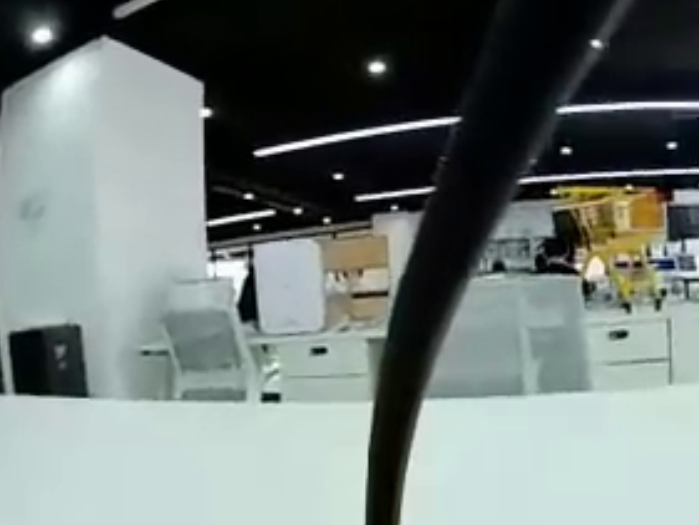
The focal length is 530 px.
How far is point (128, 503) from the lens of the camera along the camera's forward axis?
1.182ft

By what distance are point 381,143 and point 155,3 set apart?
2838 millimetres

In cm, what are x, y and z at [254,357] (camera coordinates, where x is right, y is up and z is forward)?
(-42.2, -41.5, 228.2)

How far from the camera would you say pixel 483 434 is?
1.620 ft

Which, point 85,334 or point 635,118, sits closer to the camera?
point 85,334

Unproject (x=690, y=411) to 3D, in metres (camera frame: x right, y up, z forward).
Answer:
(0.361, -0.151, 0.455)

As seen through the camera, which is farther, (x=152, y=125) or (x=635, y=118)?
(x=635, y=118)

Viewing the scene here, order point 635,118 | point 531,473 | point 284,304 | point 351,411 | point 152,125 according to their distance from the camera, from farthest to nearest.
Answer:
point 635,118
point 152,125
point 284,304
point 351,411
point 531,473

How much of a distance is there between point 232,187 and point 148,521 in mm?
5344

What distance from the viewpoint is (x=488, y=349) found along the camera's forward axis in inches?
44.54

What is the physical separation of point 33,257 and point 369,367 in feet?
6.900

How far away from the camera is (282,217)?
5.731 metres

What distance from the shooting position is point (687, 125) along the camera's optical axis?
496.5 cm

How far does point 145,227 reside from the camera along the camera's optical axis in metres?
2.935

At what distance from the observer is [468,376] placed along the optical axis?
3.754 feet

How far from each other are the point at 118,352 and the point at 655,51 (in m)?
4.622

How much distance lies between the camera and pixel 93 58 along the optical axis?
2.679 meters

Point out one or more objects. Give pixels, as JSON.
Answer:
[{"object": "thin black data cable", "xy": [431, 279]}]
